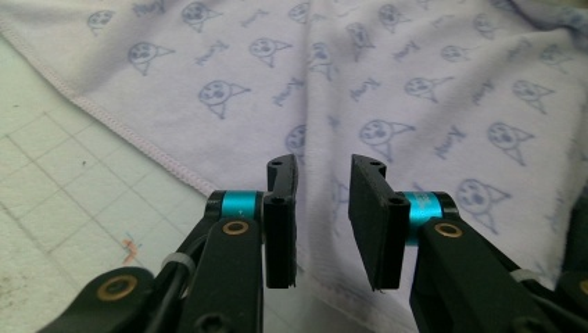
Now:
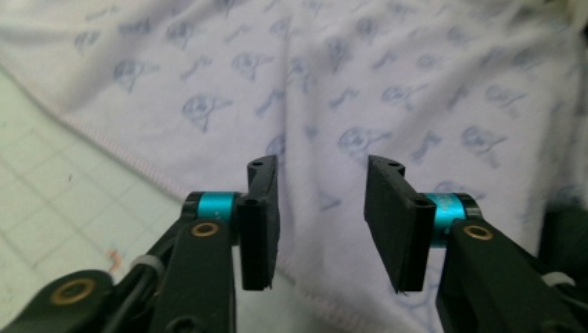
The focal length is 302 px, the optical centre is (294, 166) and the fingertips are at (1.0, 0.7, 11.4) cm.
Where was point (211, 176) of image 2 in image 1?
[229, 166]
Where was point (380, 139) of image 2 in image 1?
[403, 132]
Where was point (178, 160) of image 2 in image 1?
[194, 148]
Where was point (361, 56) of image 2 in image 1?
[383, 44]
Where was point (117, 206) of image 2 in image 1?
[131, 193]
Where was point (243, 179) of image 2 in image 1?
[262, 173]
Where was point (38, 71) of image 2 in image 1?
[49, 52]
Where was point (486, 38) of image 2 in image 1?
[513, 29]
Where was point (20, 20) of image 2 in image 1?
out of view
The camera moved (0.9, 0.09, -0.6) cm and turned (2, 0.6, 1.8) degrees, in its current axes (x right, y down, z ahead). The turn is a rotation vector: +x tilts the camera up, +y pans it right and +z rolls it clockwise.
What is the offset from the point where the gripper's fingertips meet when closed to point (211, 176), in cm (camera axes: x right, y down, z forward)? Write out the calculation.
Match in image 1: (229, 166)
Lens distortion: small
Without the rotation = (229, 166) rotated by (-2, -0.6, -1.8) degrees = (226, 179)
Disparity in x = 226 - 211 = 15 px
Pixels from centre = 226 - 294 = -68 px
Depth = (focal length * move right - pixels from centre * move ahead) / disparity = (302 * 0.9 - (-68) * (-0.6)) / 15 = (271.8 - 40.8) / 15 = 231 / 15 = 15.4 cm
Right of the camera = (x - centre x) * depth / focal length = (211 - 294) * 15.4 / 302 = -4.2 cm
Down from the camera = (y - centre y) * depth / focal length = (176 - 166) * 15.4 / 302 = 0.5 cm
From the fingertips = (right, down, depth) - fingertips = (-4.2, 0.5, 15.4) - (1.0, 0.7, 11.4) = (-5.2, -0.2, 4.0) cm
Is that point where the fingertips would close? no
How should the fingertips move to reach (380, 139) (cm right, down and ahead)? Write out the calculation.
Match in image 1: (403, 132)
Lens distortion: small
Without the rotation = (403, 132) rotated by (-2, -0.6, -1.8) degrees = (398, 139)
Disparity in x = 398 - 380 = 18 px
Pixels from centre = 398 - 294 = 104 px
Depth = (focal length * move right - pixels from centre * move ahead) / disparity = (302 * 0.9 - 104 * (-0.6)) / 18 = (271.8 - (-62.4)) / 18 = 334.2 / 18 = 18.6 cm
Right of the camera = (x - centre x) * depth / focal length = (380 - 294) * 18.6 / 302 = 5.3 cm
Down from the camera = (y - centre y) * depth / focal length = (139 - 166) * 18.6 / 302 = -1.7 cm
From the fingertips = (right, down, depth) - fingertips = (5.3, -1.7, 18.6) - (1.0, 0.7, 11.4) = (4.3, -2.4, 7.2) cm
Is that point where the fingertips would close? no
